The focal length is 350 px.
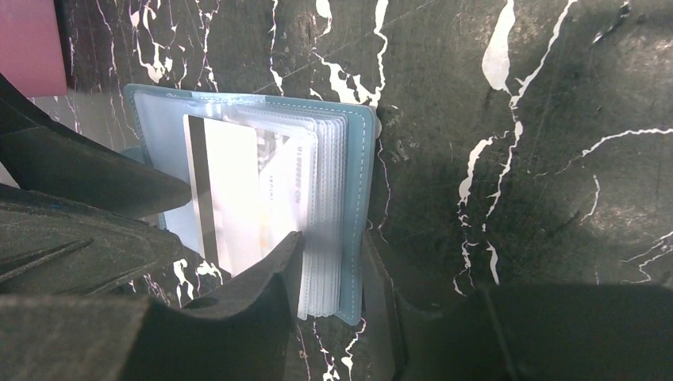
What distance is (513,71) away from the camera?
111 mm

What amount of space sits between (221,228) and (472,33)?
147mm

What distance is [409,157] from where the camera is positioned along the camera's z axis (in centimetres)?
13.7

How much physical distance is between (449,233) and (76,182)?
19.0cm

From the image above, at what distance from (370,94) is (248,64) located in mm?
65

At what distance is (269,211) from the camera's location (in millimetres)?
158

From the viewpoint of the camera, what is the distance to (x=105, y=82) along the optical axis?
228 mm

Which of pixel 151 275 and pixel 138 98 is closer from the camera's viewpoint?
pixel 138 98

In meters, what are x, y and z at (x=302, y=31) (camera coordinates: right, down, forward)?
(-0.014, -0.068, 0.144)

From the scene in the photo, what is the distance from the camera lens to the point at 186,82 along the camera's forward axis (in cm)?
18.9

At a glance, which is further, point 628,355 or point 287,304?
point 287,304

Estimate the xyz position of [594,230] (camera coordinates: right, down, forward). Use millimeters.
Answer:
(85, 12, 112)

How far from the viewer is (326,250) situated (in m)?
0.15

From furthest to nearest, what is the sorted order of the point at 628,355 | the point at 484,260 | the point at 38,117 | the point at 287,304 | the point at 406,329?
the point at 38,117 > the point at 484,260 > the point at 287,304 > the point at 406,329 > the point at 628,355

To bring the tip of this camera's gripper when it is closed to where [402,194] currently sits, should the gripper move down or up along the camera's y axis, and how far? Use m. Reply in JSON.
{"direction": "up", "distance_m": 0.019}

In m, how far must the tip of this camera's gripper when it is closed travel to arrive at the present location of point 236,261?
0.07

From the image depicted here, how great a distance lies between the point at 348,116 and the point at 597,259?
0.10 meters

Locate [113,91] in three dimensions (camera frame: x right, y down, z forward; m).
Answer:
(-0.149, -0.068, 0.227)

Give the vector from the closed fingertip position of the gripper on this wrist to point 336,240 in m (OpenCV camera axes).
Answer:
(0.002, 0.001, 0.000)

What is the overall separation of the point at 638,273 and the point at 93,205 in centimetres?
24.5

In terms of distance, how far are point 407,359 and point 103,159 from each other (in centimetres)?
18.6

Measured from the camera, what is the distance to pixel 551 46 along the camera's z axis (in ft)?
0.34

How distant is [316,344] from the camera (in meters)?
0.20

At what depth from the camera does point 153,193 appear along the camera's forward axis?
196 mm

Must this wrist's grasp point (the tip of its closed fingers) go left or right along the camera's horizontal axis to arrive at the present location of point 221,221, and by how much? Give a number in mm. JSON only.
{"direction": "left", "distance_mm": 59}

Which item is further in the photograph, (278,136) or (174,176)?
(174,176)

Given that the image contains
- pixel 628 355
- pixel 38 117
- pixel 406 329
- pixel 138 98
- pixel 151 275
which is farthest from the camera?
pixel 151 275
